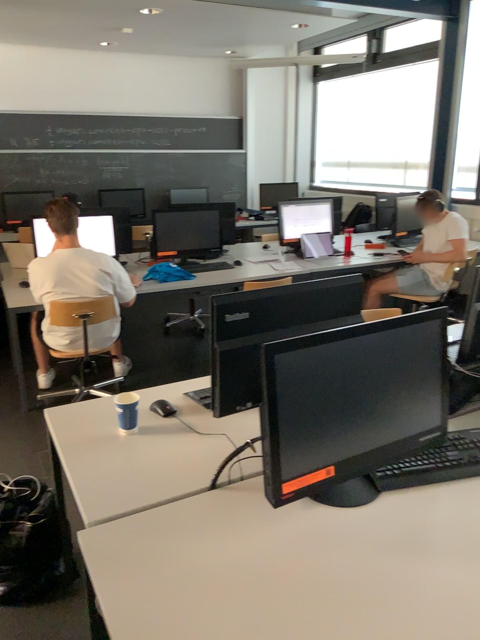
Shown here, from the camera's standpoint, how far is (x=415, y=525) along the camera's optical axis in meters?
1.29

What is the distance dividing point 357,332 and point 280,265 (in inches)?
120

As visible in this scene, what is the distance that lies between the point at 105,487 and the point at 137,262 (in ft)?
10.9

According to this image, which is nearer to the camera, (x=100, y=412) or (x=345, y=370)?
(x=345, y=370)

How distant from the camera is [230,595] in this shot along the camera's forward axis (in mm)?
1078

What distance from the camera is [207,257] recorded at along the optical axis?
14.4 ft

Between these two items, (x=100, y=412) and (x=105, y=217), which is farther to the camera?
(x=105, y=217)

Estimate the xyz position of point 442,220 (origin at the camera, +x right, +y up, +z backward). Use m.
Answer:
(1.65, 0.76, -4.33)

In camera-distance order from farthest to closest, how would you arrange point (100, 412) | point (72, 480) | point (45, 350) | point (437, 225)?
point (437, 225)
point (45, 350)
point (100, 412)
point (72, 480)

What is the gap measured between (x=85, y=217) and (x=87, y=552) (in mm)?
3099

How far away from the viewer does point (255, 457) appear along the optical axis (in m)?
1.57

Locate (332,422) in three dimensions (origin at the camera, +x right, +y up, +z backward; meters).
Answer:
(0.23, -0.27, -1.30)

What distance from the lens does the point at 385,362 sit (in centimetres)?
137

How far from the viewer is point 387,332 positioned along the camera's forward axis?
1.35 m

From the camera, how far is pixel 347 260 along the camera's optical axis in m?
4.47

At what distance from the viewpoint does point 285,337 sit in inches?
50.5

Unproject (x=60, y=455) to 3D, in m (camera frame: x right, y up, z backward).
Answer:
(-0.53, -0.42, -1.57)

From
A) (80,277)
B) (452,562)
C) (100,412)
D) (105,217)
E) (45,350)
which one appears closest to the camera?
(452,562)

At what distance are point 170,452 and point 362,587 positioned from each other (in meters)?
0.70

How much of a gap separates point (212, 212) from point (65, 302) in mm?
1966

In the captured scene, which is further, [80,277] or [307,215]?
[307,215]

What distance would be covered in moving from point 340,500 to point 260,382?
417 mm

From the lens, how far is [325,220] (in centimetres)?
484
